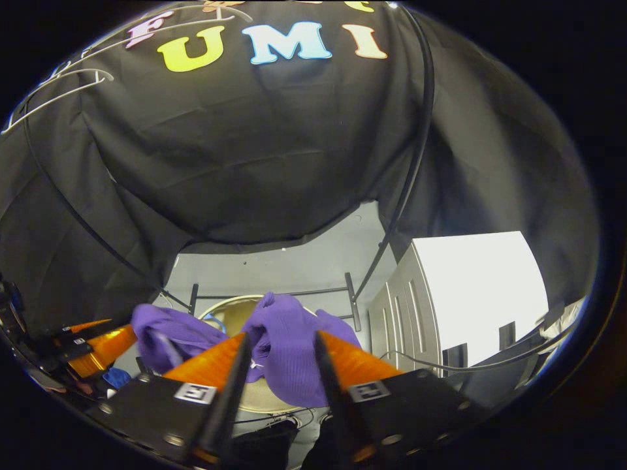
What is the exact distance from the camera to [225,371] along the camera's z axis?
0.081m

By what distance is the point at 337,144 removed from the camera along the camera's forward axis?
3.215ft

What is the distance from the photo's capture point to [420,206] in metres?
1.176

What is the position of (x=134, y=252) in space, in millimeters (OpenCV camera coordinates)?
(-983, 109, 847)

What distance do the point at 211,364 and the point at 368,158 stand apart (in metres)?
1.289

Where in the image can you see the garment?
(288, 356)

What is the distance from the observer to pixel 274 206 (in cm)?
114.3

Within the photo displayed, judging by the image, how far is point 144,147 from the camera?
2.307 ft

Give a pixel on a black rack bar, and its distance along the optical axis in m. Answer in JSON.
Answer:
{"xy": [307, 292], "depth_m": 1.028}

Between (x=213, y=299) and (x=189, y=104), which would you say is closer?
(x=189, y=104)

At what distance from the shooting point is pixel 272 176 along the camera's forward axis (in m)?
1.017

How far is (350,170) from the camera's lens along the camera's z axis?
1147 mm

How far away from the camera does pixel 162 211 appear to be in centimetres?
98.4

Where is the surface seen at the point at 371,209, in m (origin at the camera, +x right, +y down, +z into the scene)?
(0.431, -0.209, 1.500)

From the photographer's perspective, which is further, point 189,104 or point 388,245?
point 388,245

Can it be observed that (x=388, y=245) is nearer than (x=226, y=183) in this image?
No

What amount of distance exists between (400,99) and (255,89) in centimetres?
73.3

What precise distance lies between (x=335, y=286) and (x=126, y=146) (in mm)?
1406

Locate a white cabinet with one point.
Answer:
(470,286)

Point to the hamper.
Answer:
(219, 303)

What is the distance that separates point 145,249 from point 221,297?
0.574 m
